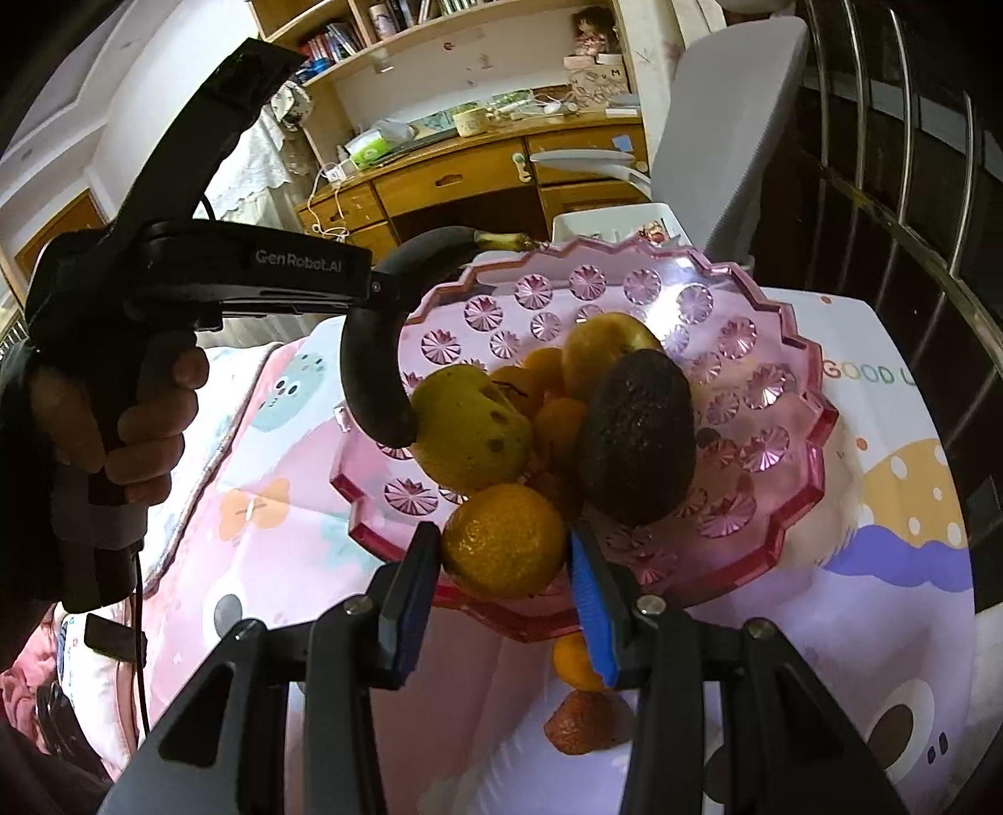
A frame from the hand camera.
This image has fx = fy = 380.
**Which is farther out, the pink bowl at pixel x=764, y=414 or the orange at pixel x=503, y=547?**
the pink bowl

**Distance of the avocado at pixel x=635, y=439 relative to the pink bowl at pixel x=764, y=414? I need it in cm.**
9.2 centimetres

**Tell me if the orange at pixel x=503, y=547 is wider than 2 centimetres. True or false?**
true

